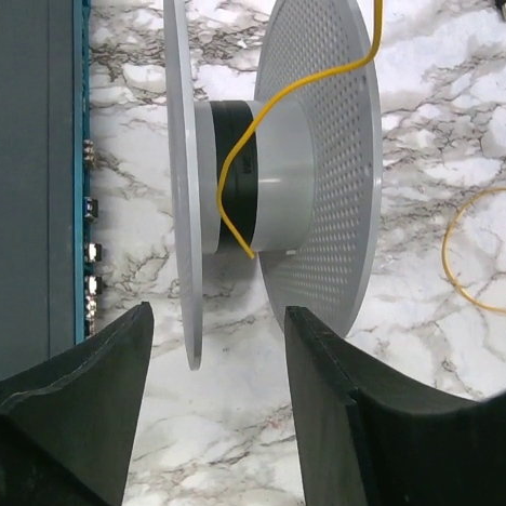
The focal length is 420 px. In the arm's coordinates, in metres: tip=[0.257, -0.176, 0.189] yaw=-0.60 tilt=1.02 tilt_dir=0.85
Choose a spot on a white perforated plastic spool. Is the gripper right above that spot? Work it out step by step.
White perforated plastic spool: pixel (313, 37)
Where the gripper would land: (188, 319)
Gap right in the picture ≈ 0.042 m
Gap up in the picture ≈ 0.122 m
Picture right, in the arm's axes = (cos(yaw), sin(yaw)) = (cos(-0.60), sin(-0.60)) = (0.825, -0.565)
Picture up, in the arm's axes = (-sin(yaw), cos(yaw)) = (0.565, 0.825)
Move = gap right × picture right + gap up × picture up = 0.042 × (0.825, -0.565) + 0.122 × (0.565, 0.825) = (0.104, 0.077) m
New position = tip + move = (0.257, -0.176) + (0.104, 0.077) = (0.361, -0.099) m
Distance to move = √(0.104² + 0.077²) = 0.129 m
Lined up (within 0.02 m)? 0.129 ≥ 0.02, so no
